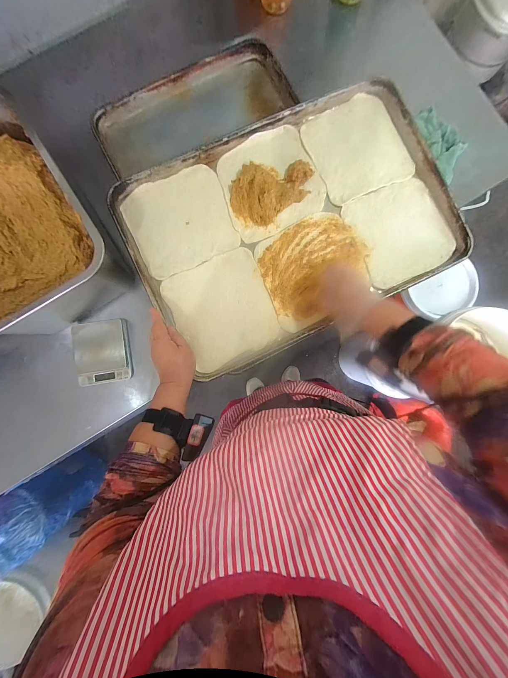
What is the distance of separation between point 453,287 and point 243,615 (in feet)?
4.047

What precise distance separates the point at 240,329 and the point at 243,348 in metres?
0.037

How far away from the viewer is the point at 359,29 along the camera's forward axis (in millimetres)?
609

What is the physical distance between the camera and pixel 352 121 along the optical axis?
0.480 meters

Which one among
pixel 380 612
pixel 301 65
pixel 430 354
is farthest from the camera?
pixel 301 65

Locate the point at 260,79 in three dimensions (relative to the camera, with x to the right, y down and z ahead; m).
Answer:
(0.014, -0.560, 0.504)

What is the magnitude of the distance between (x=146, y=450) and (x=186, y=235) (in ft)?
1.241

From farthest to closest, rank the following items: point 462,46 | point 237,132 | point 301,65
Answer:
point 462,46
point 301,65
point 237,132

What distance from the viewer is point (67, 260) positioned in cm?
44.3

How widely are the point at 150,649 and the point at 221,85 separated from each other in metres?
0.808

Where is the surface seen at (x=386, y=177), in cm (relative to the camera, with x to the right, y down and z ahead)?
(26.0, -31.8, 46.1)

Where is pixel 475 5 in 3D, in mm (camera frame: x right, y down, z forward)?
(772, -1165, 817)

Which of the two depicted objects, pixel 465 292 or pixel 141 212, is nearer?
pixel 141 212

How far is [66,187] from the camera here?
0.358 meters

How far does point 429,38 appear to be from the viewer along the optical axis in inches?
21.77

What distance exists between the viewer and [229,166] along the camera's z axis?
46.3 centimetres

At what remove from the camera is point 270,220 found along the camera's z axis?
0.448 meters

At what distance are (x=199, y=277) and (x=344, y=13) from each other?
2.445 ft

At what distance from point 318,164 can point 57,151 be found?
21.05 inches

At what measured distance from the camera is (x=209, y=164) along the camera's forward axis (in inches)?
18.37

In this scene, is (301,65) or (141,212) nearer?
(141,212)

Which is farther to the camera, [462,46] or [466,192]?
[462,46]

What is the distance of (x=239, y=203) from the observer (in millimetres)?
456
